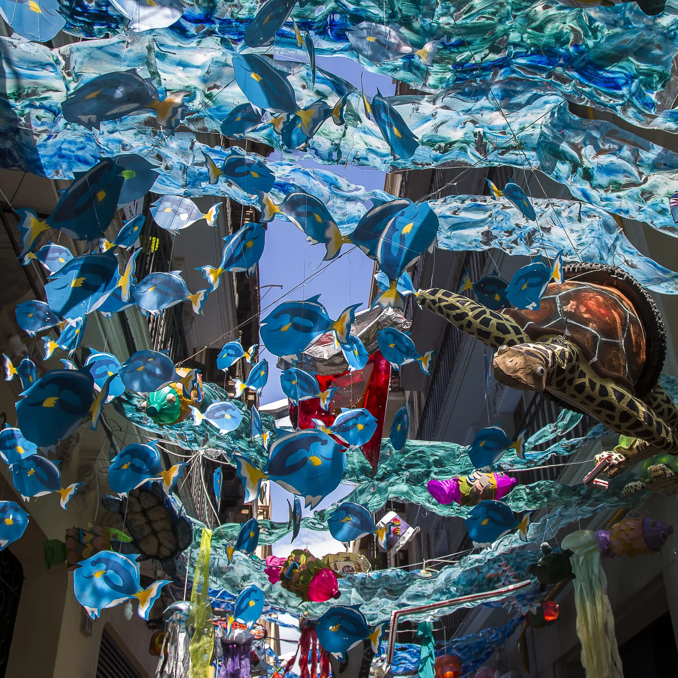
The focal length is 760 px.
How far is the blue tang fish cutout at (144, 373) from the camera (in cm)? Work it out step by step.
Opposite edges: (119, 375), (177, 375)
Physical size ≈ 39.1 cm
Size in pixels = 177 − 119 = 58 px
Depth = focal length × physical size ÷ size in pixels = 760 × 39.1 ÷ 58 = 512.3 cm
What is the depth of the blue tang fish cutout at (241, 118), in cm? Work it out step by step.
Opposite edges: (225, 136), (256, 107)
Physical size ≈ 20.0 cm
Size in pixels = √((256 − 225)² + (136 − 107)²) = 42 px
Depth = focal length × physical size ÷ size in pixels = 760 × 20.0 ÷ 42 = 361.9 cm
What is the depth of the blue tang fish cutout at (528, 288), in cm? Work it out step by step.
Opposite edges: (538, 260), (518, 308)
Physical size ≈ 31.2 cm
Size in pixels = √((538 − 518)² + (308 − 260)²) = 52 px
Depth = focal length × physical size ÷ size in pixels = 760 × 31.2 ÷ 52 = 456.0 cm
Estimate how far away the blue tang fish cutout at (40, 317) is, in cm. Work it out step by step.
Opposite edges: (17, 323), (51, 308)
Physical size ≈ 22.9 cm
Size in pixels = √((51 − 17)² + (323 − 308)²) = 37 px
Depth = focal length × physical size ÷ size in pixels = 760 × 22.9 ÷ 37 = 470.4 cm
